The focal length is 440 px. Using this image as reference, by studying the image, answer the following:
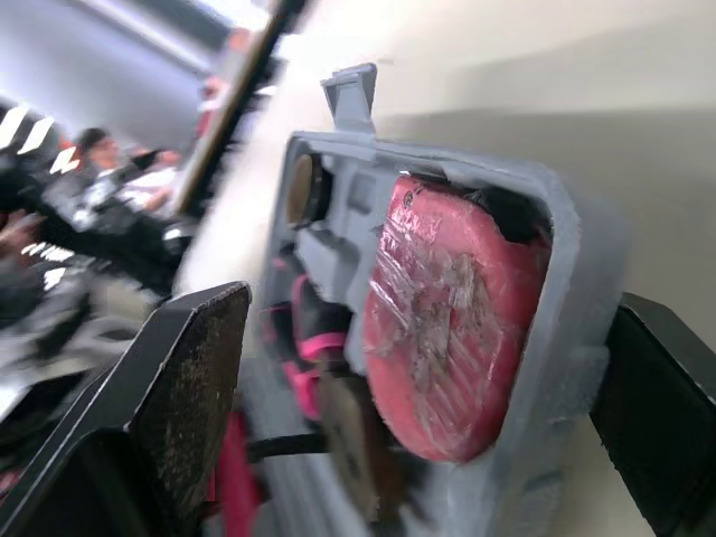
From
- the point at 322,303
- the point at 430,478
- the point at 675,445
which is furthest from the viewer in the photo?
the point at 322,303

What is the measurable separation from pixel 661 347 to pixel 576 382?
14mm

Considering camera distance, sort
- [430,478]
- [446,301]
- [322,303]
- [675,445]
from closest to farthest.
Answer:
[675,445], [446,301], [430,478], [322,303]

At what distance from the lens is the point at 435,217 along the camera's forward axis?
0.103 m

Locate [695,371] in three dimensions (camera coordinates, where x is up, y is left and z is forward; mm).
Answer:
(-15, -48, 61)

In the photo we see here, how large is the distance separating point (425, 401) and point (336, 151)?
12.4cm

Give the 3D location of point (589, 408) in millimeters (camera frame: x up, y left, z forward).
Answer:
(-26, -43, 79)

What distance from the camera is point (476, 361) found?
0.080m

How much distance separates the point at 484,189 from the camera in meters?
0.098

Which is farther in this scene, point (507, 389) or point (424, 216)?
point (424, 216)

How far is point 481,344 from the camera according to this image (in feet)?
0.259

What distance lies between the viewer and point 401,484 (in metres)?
0.120

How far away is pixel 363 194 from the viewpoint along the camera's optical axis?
0.576 feet

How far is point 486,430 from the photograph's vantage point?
0.078 metres

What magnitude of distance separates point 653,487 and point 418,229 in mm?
68

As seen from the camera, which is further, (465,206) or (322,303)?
(322,303)

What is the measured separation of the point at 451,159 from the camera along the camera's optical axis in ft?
0.361

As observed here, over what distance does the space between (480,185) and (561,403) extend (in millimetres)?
50

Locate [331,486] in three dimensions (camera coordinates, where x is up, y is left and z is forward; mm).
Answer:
(-82, 10, 161)

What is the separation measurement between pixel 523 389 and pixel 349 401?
2.84 inches

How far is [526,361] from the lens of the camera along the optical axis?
71 mm

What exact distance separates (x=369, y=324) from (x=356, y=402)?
0.026 m

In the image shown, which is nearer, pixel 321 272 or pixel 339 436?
pixel 339 436
